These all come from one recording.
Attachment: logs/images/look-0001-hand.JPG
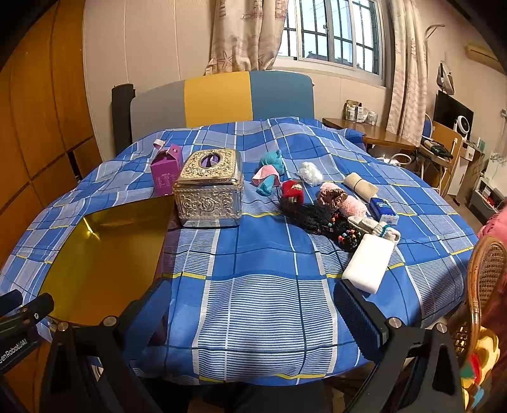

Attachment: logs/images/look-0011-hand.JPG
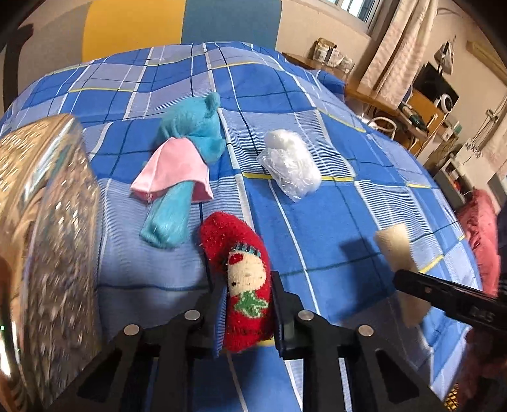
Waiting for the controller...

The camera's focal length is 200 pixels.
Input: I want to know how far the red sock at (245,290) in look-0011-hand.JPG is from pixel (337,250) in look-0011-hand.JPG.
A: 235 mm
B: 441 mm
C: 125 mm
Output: C: 125 mm
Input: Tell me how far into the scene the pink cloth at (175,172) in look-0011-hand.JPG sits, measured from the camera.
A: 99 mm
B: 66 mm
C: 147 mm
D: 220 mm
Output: C: 147 mm
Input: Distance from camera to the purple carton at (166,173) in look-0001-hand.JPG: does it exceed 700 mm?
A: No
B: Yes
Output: A: No
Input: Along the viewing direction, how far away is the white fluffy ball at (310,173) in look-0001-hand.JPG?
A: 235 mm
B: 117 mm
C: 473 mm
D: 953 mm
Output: C: 473 mm
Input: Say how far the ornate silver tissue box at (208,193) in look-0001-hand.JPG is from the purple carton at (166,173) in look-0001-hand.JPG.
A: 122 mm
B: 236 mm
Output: A: 122 mm
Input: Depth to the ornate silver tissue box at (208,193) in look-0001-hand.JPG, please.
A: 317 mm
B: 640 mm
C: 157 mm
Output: A: 317 mm
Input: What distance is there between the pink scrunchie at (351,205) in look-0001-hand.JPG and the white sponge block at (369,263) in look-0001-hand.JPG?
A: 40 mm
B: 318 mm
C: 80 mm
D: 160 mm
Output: D: 160 mm
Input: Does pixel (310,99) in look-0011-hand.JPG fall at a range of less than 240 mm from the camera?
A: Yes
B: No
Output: B: No
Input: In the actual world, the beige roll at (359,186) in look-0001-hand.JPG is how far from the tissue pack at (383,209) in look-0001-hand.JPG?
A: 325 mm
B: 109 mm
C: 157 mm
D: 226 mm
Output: B: 109 mm
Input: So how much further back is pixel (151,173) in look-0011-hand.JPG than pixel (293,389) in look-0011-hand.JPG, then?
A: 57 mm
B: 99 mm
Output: A: 57 mm
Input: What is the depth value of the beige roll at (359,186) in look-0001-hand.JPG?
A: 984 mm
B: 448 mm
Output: B: 448 mm
